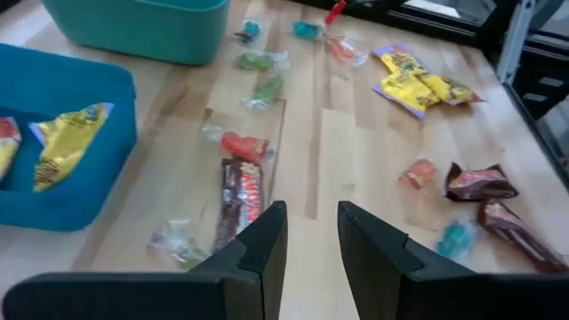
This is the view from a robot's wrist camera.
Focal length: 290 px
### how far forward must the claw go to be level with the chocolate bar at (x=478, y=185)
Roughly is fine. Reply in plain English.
To be level with the chocolate bar at (x=478, y=185), the gripper must still advance 174 mm.

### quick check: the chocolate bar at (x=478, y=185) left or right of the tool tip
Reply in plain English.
The chocolate bar at (x=478, y=185) is positioned to the gripper's right.

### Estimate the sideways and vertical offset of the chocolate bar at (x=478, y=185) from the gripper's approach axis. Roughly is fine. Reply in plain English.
The alignment correction needed for the chocolate bar at (x=478, y=185) in gripper coordinates is 188 mm right and 67 mm down.

